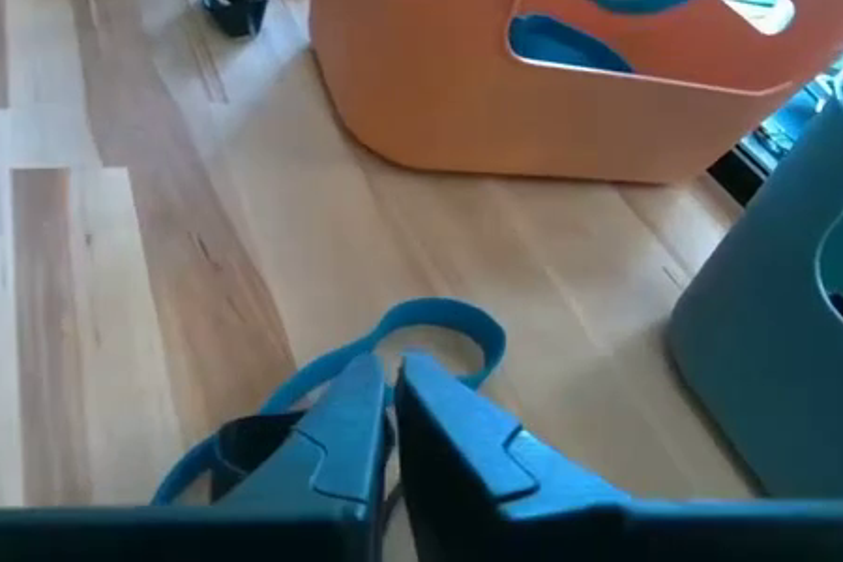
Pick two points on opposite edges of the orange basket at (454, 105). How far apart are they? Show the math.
True size ≈ 26.1 cm
Edge pixels: (319, 58), (830, 61)
Size in pixels = √((830 − 319)² + (61 − 58)²) = 511 px
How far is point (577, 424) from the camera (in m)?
0.232
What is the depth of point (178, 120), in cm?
28.6
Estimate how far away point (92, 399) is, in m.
0.187
